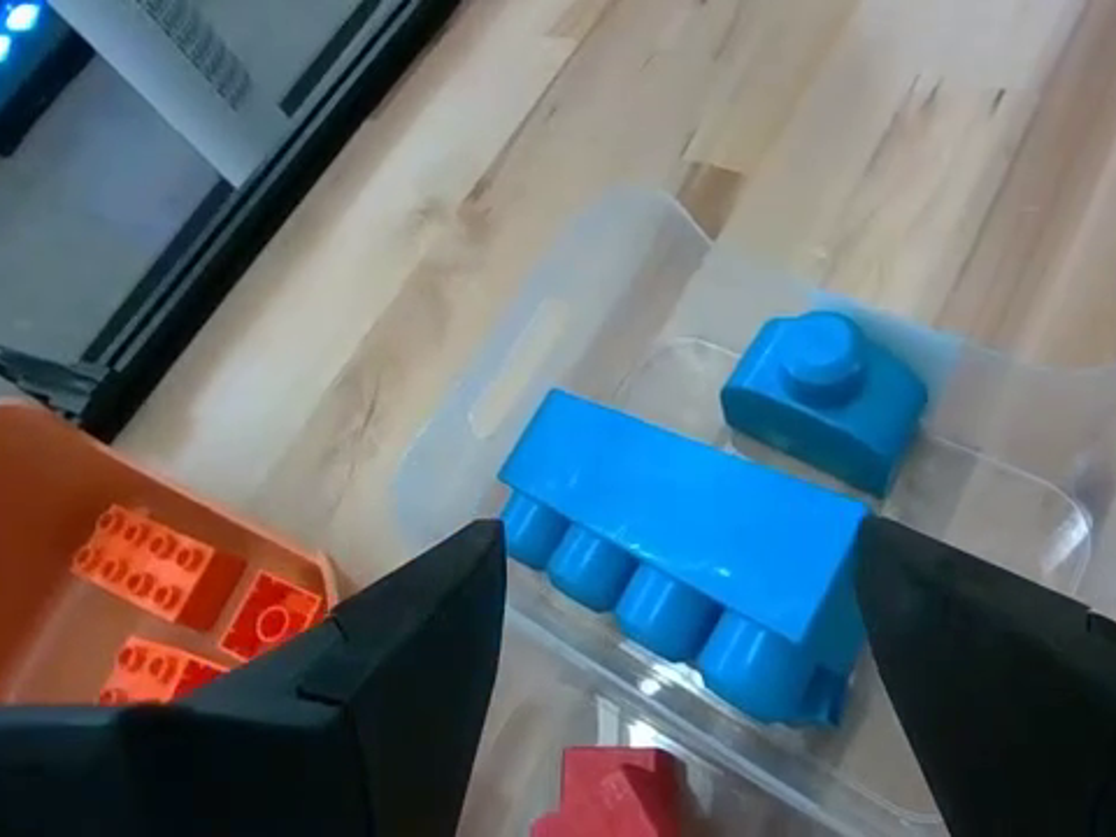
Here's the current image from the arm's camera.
- What would you say the width of the blue block at (821, 396) is?
[1] 13.0 centimetres
[2] 6.1 centimetres
- 2
